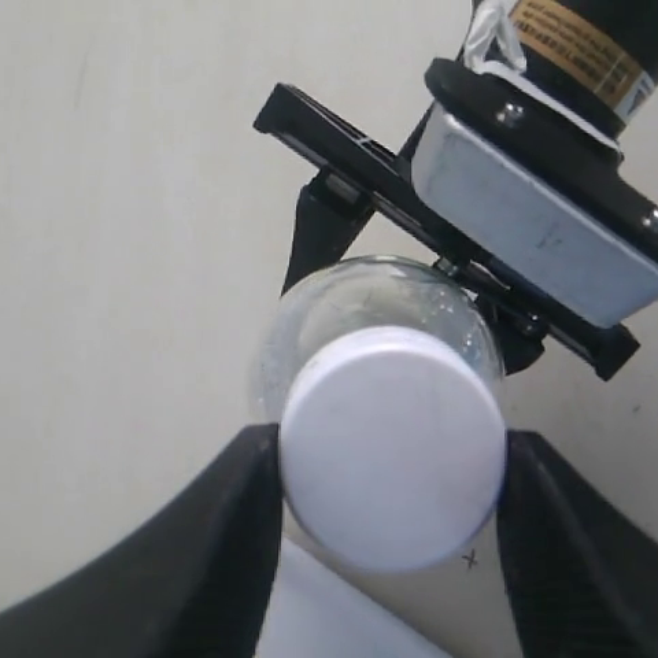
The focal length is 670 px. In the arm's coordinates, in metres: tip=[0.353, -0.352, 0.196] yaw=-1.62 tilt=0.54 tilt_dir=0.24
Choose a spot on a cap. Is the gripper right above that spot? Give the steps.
Cap: pixel (394, 450)
Spot straight below the gripper: (467, 429)
Gap right in the image ≈ 0.001 m
Gap up in the image ≈ 0.005 m, after correcting for the viewing angle (in raw pixels, the point is below the landing spot)
Image right, in the arm's axes = (cos(yaw), sin(yaw)) = (cos(-1.62), sin(-1.62)) = (-0.049, -0.999)
Image up, in the arm's axes = (-sin(yaw), cos(yaw)) = (0.999, -0.049)
Move = gap right × image right + gap up × image up = 0.001 × (-0.049, -0.999) + 0.005 × (0.999, -0.049) = (0.005, -0.001) m
New position = tip + move = (0.353, -0.352) + (0.005, -0.001) = (0.358, -0.353) m
Length of the move = √(0.005² + (-0.001)²) = 0.005 m
Lined up (within 0.02 m)? 0.005 < 0.02, so yes
